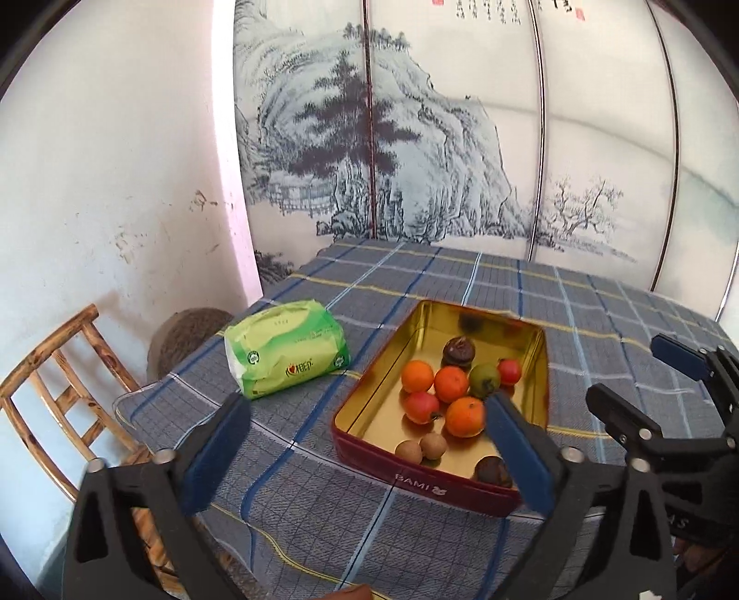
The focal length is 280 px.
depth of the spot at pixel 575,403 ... 26.5 cm
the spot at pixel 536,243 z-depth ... 73.5 cm
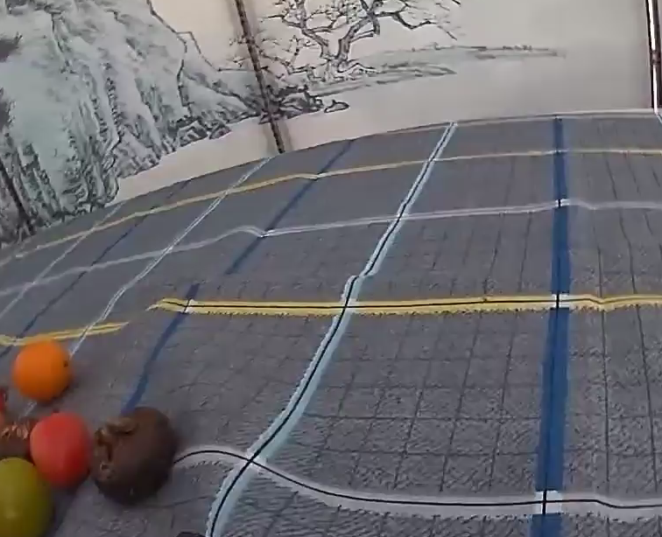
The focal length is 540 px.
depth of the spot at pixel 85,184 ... 82.2 cm
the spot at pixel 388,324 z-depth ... 25.2 cm
